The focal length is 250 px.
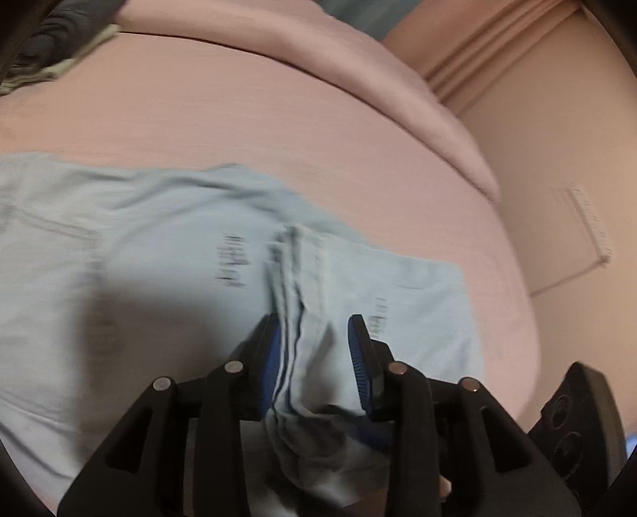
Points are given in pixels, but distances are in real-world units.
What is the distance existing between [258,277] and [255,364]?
0.198 feet

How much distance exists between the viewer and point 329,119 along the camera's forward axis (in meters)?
0.296

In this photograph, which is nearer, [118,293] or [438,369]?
[118,293]

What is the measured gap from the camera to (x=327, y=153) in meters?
0.249

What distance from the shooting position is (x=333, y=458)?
0.301ft

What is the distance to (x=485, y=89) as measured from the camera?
3.314 ft

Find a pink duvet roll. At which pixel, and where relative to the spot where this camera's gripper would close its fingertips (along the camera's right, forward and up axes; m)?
(398, 91), offset (0.165, 0.272, 0.380)

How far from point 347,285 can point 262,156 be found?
128 mm

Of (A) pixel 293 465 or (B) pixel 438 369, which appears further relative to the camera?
(B) pixel 438 369

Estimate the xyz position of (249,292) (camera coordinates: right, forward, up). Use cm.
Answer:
(-3.6, 12.6, -1.7)

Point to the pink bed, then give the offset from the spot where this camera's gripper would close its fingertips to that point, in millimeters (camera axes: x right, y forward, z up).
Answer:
(278, 119), offset (-43, 104, 187)

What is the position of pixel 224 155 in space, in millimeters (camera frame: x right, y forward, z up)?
(-72, 169, 80)

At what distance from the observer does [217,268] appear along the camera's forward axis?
12.3cm

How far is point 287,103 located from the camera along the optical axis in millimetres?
262

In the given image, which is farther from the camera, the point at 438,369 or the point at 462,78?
the point at 462,78

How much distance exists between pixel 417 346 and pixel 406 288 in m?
0.048

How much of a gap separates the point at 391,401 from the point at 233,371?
0.172ft

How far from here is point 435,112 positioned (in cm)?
46.8

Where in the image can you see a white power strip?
(589, 222)

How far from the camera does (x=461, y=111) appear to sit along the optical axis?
1.162m
